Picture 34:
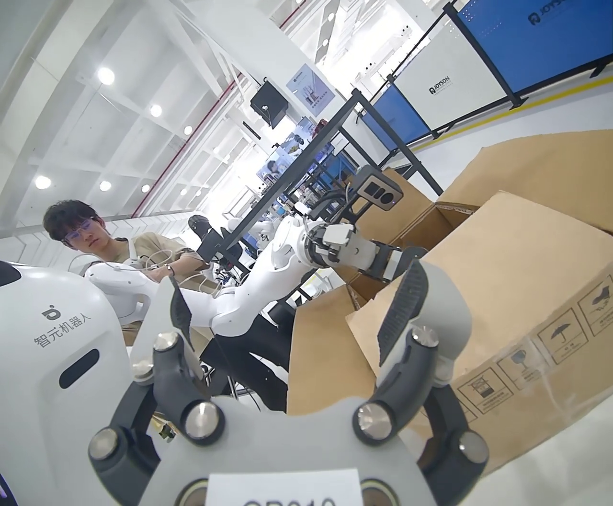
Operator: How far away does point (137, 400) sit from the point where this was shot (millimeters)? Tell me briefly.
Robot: It's roughly 72 mm from the lens.
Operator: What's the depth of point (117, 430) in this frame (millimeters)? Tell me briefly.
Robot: Looks like 63 mm.
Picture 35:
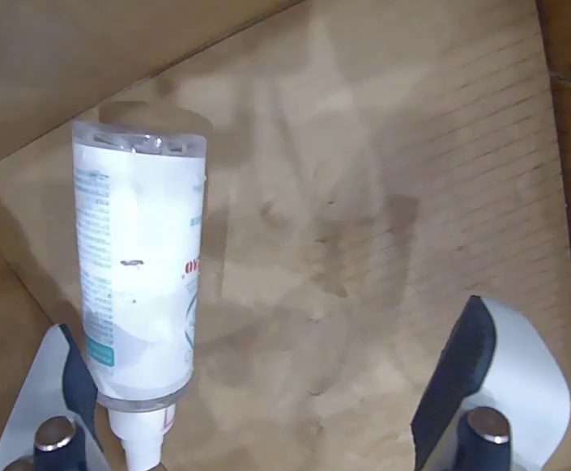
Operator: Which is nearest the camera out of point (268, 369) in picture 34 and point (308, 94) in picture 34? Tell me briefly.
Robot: point (268, 369) in picture 34
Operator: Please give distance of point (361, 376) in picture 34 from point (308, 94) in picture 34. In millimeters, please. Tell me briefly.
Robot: I'd say 4061 mm.
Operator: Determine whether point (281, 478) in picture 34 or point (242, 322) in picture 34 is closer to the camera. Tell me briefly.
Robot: I'd say point (281, 478) in picture 34.
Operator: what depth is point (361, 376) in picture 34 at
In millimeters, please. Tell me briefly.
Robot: Its depth is about 257 mm.
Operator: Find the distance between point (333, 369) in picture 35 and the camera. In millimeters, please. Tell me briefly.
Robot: The camera is 178 mm from point (333, 369) in picture 35.
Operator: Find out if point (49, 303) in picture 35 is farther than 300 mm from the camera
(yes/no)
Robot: no
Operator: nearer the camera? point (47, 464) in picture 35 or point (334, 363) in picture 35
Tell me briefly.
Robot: Point (47, 464) in picture 35, it seems.
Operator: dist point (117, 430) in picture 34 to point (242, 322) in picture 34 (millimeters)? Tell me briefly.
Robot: Looks like 506 mm.
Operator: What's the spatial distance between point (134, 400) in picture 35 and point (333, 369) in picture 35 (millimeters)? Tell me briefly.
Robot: The distance is about 88 mm.
